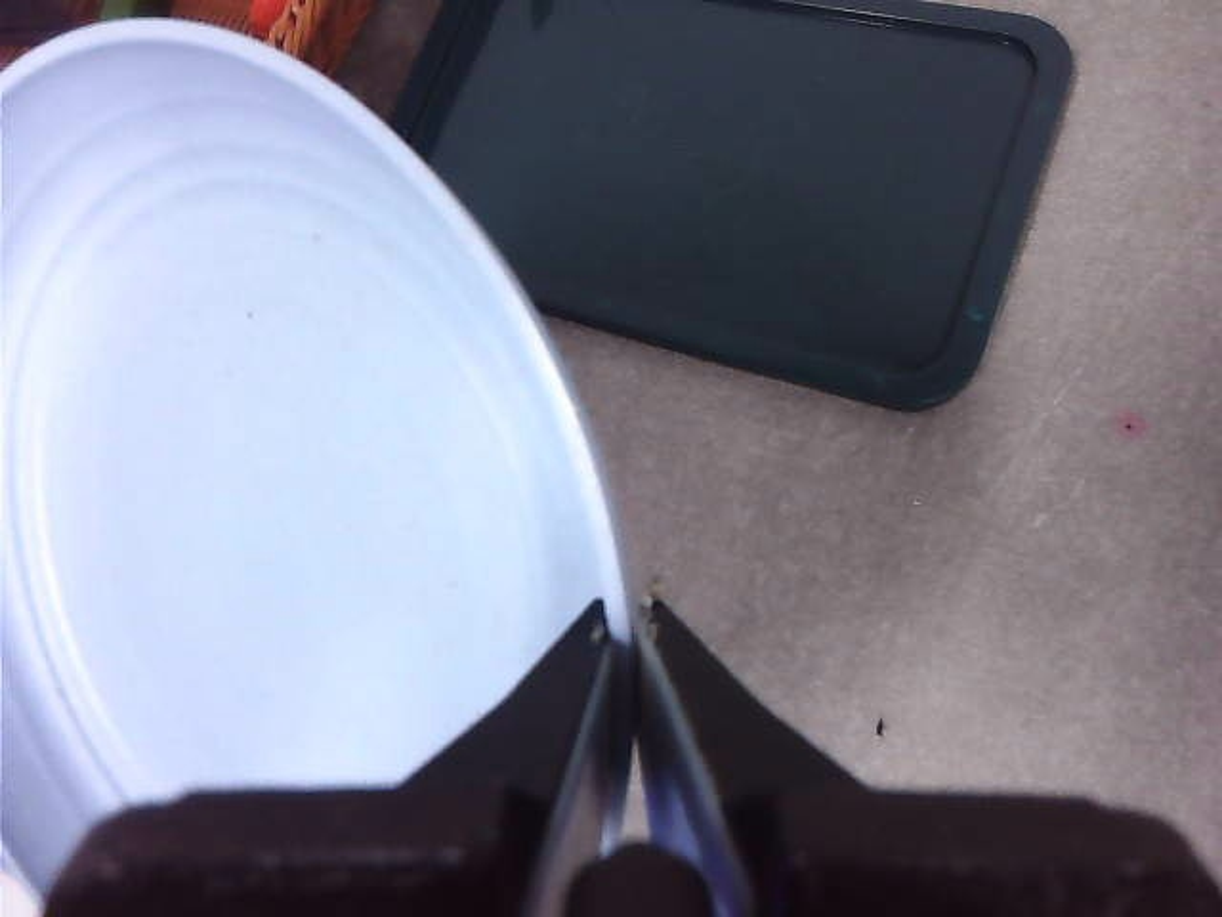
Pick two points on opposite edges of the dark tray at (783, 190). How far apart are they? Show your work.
True span ≈ 26.6 cm
Edge pixels: (418, 65), (1021, 229)
Span in pixels = √((1021 − 418)² + (229 − 65)²) = 625 px
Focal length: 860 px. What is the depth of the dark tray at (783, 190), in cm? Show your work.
Distance = focal length × true span / span in pixels = 860 × 26.6 / 625 = 36.6 cm
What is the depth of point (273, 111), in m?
0.14
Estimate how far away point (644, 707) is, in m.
0.11
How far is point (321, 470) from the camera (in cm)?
17.1
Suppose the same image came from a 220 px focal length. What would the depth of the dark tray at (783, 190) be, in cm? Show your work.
Distance = focal length × true span / span in pixels = 220 × 26.6 / 625 = 9.4 cm
